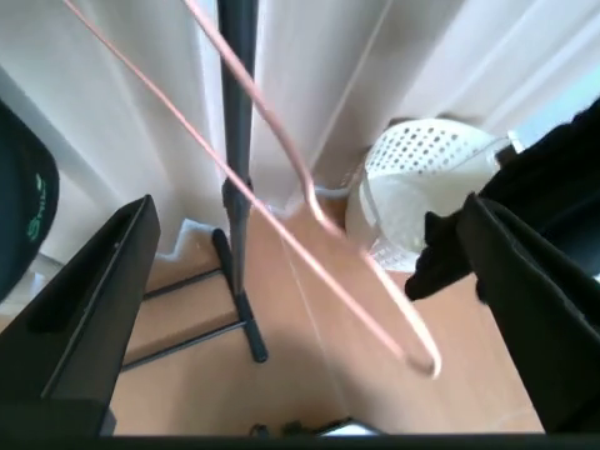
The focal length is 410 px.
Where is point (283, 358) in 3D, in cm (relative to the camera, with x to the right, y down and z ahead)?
(-4.8, 37.5, 115.6)

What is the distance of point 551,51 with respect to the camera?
0.883 meters

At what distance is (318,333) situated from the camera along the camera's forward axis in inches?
46.93

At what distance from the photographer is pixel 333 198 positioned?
1.334 m

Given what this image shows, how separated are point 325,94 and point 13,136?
0.450m

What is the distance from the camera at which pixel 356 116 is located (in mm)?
874

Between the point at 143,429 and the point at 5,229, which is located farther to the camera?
the point at 143,429

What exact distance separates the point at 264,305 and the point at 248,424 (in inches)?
12.62

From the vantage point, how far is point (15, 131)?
45.1cm

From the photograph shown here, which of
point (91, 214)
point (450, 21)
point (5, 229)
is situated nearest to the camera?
point (5, 229)

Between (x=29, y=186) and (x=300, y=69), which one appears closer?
(x=29, y=186)

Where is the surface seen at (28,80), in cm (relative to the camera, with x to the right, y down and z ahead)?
(-27.0, -14.3, 39.2)

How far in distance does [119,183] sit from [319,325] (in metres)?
0.735

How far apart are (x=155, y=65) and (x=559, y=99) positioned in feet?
3.664

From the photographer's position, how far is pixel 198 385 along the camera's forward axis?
110.6cm

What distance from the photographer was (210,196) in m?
0.956

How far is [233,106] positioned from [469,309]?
1.221 metres

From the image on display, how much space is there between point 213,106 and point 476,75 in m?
0.619

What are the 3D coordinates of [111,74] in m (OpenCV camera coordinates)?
(-0.241, -0.193, 0.512)

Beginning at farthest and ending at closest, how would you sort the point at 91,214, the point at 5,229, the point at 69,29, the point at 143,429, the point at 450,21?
the point at 143,429, the point at 91,214, the point at 450,21, the point at 5,229, the point at 69,29

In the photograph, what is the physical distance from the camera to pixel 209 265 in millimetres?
1215

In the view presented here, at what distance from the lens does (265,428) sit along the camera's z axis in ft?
3.550
